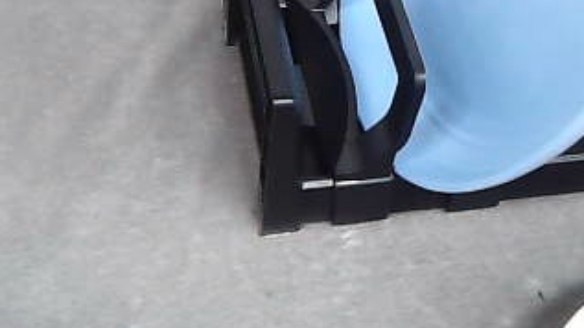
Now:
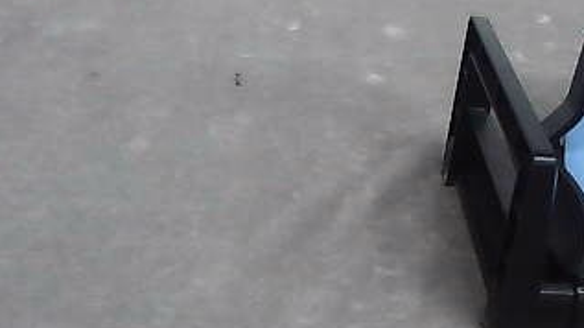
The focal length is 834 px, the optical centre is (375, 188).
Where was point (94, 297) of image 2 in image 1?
out of view
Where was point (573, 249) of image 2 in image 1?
[335, 131]
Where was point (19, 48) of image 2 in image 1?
out of view
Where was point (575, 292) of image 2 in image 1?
[333, 184]
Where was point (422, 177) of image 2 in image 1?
[203, 38]
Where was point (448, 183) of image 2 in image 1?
[229, 43]
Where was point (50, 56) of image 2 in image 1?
out of view
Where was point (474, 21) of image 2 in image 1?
out of view
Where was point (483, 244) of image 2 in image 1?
[256, 126]
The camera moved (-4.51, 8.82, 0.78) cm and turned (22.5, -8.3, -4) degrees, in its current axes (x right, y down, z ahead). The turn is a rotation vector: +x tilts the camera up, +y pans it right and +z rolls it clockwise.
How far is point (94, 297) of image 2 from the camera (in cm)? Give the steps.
Match in image 1: out of view, so can't triangulate
Depth by eye ≈ 30.0 cm
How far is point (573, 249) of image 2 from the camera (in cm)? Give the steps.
Match in image 1: (335, 131)
Lens distortion: small
Corrected for the turn = (335, 131) rotated by (-22.5, 8.3, 4) degrees = (451, 471)
Disparity in y = 471 − 249 = 222 px
Pixels from centre = 471 − 188 = 283 px
Depth = (focal length × move down − pixels from centre × move ahead) / disparity = (834 × 8.82 − 283 × 0.78) / 222 = (7355.88 − 220.74) / 222 = 7135.14 / 222 = 32.1 cm
